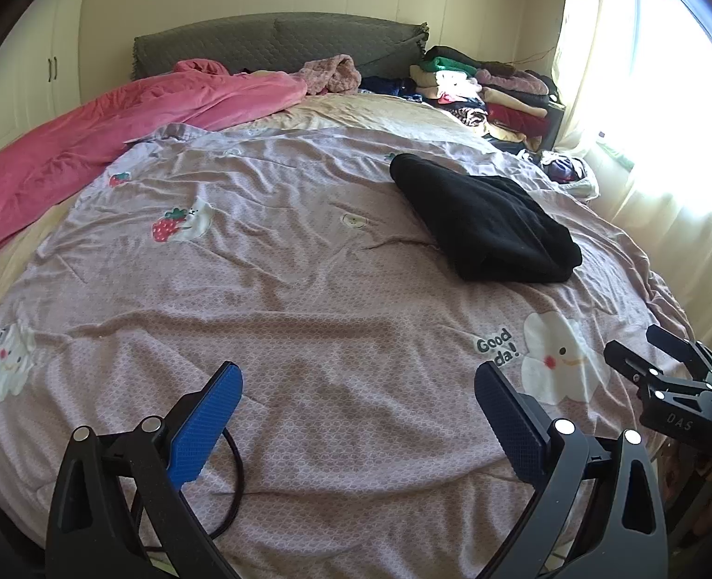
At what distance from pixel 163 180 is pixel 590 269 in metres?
0.70

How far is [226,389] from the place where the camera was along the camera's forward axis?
94 mm

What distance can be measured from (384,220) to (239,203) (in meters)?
0.19

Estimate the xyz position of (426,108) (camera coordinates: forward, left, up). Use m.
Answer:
(1.226, -0.360, 0.922)

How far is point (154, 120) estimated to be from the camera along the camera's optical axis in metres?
0.54

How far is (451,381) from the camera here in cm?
19.4

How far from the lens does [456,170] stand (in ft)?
1.57

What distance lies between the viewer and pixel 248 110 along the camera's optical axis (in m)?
0.74

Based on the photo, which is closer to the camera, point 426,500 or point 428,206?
point 426,500

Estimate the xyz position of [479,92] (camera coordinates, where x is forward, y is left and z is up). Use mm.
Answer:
(1334, -754, 1205)

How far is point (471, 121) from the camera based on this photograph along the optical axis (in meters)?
1.35

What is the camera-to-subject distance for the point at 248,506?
122 millimetres

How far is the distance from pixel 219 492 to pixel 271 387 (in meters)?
0.08

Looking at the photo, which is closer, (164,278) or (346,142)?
(164,278)

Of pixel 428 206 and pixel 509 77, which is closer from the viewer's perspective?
pixel 428 206

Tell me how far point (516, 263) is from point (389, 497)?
0.782 ft

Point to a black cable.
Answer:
[240, 484]

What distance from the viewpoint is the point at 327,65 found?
50.74 inches
